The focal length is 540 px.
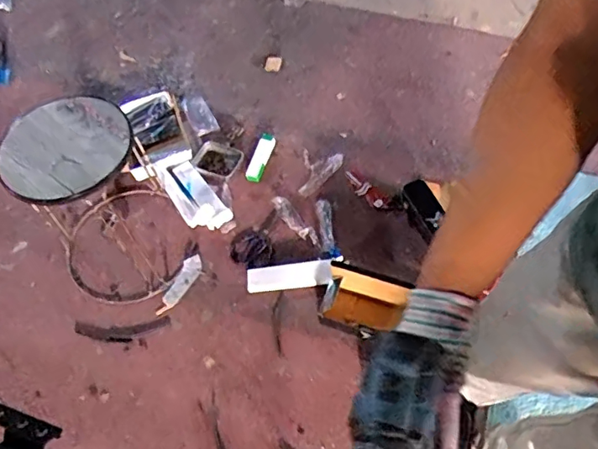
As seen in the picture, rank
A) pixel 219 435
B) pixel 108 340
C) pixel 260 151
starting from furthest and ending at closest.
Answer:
pixel 260 151 > pixel 108 340 > pixel 219 435

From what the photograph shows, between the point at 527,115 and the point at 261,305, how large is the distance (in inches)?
44.33

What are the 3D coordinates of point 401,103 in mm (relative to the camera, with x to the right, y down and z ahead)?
(355, -416, 1843)

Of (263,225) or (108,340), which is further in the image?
(263,225)

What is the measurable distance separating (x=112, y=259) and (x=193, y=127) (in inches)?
21.79

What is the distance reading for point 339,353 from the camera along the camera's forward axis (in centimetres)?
137.6

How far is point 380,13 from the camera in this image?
2180 mm

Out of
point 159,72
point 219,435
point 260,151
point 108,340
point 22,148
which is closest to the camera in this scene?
point 22,148

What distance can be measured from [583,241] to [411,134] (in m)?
1.30

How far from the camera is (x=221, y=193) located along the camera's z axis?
165.9 cm

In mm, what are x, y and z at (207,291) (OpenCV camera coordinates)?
(-257, 188, 1520)

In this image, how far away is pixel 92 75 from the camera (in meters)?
2.10

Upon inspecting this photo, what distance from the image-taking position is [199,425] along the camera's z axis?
4.331ft

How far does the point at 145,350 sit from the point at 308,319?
44.2 centimetres

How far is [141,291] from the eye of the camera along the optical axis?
152.9cm

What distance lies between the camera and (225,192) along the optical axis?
1667 mm

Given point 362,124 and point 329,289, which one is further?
point 362,124

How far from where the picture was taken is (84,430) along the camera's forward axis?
1.35 m

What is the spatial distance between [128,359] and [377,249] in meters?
0.74

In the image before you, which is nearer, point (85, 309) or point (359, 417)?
point (359, 417)

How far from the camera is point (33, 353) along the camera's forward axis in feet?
4.81

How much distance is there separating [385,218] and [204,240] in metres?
0.54

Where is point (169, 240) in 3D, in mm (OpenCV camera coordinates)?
(-379, 45, 1581)
